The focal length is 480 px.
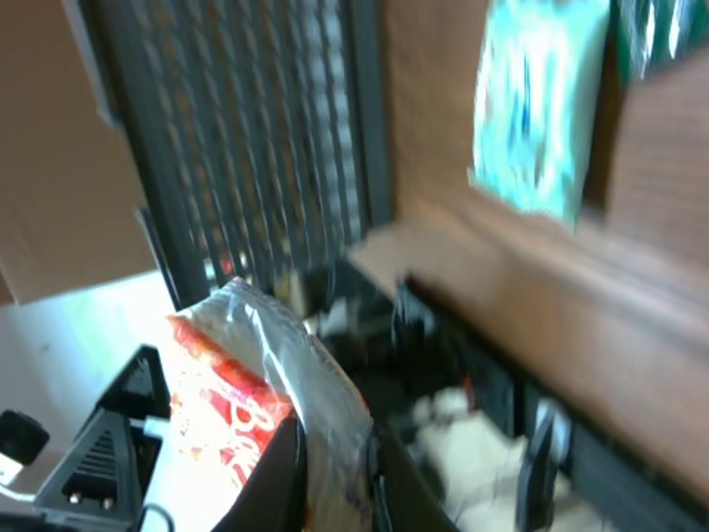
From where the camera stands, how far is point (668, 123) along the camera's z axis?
230mm

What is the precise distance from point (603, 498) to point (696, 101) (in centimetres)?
24.8

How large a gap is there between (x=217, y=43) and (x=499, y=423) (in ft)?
1.371

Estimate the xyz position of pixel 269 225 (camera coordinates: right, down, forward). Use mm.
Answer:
(-94, -45, 525)

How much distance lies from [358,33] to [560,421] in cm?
40.4

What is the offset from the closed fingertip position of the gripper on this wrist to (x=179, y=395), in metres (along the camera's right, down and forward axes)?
(-0.040, -0.003, 0.021)

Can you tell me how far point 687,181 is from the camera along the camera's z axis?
0.229 m

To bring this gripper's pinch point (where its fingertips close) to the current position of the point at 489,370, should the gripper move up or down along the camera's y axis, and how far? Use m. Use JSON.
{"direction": "down", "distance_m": 0.052}

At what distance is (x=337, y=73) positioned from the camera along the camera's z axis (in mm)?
494

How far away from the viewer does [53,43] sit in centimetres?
62.3

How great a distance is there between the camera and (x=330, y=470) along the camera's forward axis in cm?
7.6

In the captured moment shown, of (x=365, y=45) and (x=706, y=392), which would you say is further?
(x=365, y=45)

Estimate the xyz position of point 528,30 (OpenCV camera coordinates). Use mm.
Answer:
(92, -125, 255)

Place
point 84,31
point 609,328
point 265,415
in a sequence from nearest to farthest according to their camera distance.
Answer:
point 265,415, point 609,328, point 84,31

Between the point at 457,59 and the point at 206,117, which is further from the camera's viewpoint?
the point at 206,117

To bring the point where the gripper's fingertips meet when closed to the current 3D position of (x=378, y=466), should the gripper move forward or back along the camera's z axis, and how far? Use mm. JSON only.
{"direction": "back", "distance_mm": 22}

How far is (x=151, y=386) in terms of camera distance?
0.407m

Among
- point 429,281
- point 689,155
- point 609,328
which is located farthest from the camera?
point 429,281

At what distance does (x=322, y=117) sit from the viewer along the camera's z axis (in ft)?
1.660

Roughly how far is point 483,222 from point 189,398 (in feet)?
1.094

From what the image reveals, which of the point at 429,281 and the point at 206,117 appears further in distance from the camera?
the point at 429,281

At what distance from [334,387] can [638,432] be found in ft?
0.952

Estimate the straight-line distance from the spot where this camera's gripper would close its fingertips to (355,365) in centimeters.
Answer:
31.9

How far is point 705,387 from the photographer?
9.80 inches

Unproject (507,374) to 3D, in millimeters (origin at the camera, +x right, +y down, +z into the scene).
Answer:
(121, 86, 383)

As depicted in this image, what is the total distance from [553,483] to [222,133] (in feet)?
1.369

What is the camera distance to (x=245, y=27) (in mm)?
440
